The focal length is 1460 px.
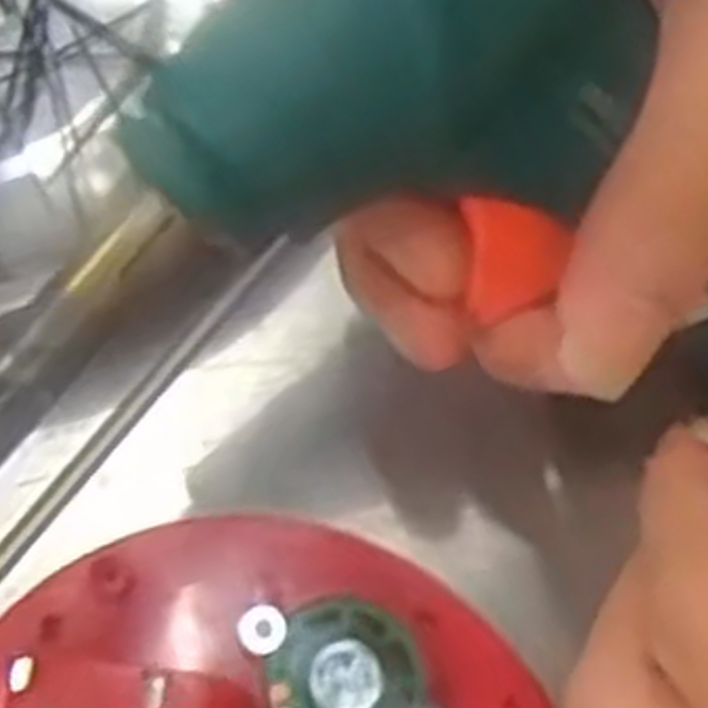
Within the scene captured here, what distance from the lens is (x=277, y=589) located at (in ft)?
0.924

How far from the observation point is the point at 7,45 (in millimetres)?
325

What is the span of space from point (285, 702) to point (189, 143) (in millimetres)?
114

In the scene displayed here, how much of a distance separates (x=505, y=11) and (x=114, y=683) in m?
0.136

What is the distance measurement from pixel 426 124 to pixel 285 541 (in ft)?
0.344

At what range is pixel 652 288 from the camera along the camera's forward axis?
0.226 m

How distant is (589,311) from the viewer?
0.227 m

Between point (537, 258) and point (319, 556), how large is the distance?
7.8 cm

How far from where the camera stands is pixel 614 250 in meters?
0.224

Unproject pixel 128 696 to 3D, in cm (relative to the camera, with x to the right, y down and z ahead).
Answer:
(-3.9, 5.9, 26.1)

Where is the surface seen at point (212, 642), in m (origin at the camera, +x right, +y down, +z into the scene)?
(-0.026, 0.053, 0.277)

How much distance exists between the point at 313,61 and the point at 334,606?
0.115 m

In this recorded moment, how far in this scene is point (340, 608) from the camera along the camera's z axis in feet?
0.913

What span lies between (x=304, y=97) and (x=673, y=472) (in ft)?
0.259

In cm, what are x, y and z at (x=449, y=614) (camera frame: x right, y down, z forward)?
(1.7, 4.8, 28.3)

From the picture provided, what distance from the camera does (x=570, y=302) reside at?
0.748 ft

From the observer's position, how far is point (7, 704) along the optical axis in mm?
259

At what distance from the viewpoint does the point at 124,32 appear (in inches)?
12.94
